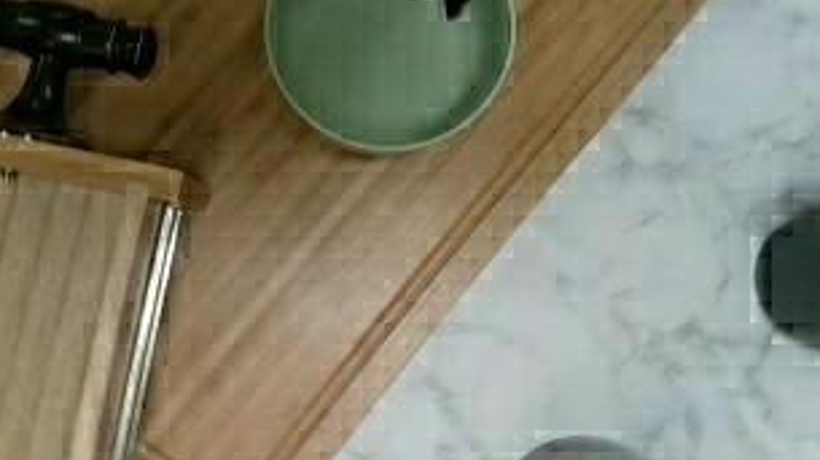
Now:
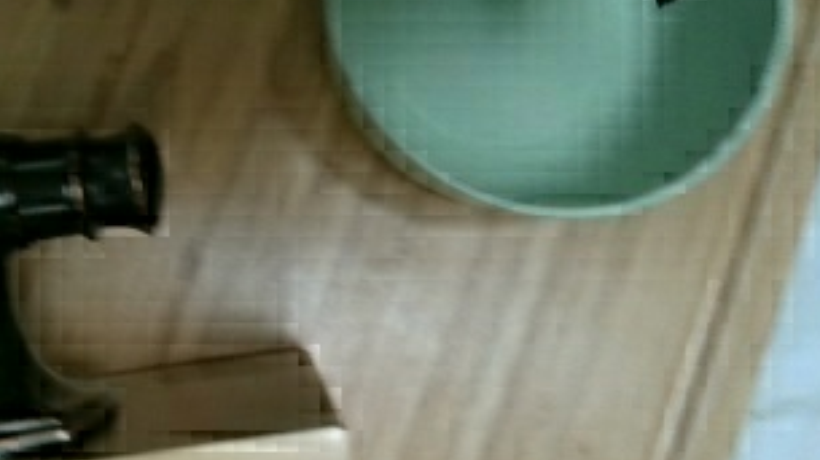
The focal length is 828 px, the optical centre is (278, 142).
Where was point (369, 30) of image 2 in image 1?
[309, 32]
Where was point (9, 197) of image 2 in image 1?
[78, 39]
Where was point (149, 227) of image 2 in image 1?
[141, 77]
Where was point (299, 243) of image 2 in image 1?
[229, 136]
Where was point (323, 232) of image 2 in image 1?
[244, 135]
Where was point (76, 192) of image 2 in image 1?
[108, 47]
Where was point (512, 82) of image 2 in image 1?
[380, 87]
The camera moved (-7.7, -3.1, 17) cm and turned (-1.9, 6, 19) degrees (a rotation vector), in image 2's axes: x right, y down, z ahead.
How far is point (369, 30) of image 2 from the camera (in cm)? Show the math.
Match in image 1: (309, 32)
Lens distortion: small
Without the rotation = (309, 32) rotated by (1.9, -6, -19) degrees = (181, 14)
Disparity in x = 181 - 369 = -188 px
Pixels from centre = 181 - 278 = -97 px
Depth = (focal length * move right - pixels from centre * move ahead) / disparity = (828 * (-7.7) - (-97) * 17) / (-188) = (-6375.6 - (-1649)) / (-188) = -4726.6 / (-188) = 25.1 cm
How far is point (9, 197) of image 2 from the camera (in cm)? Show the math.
Match in image 1: (78, 39)
Lens distortion: small
Without the rotation = (78, 39) rotated by (1.9, -6, -19) degrees = (-44, 96)
Disparity in y = 96 - 197 = -101 px
Pixels from centre = 96 - 142 = -46 px
Depth = (focal length * move down - pixels from centre * move ahead) / disparity = (828 * (-3.1) - (-46) * 17) / (-101) = (-2566.8 - (-782)) / (-101) = -1784.8 / (-101) = 17.7 cm
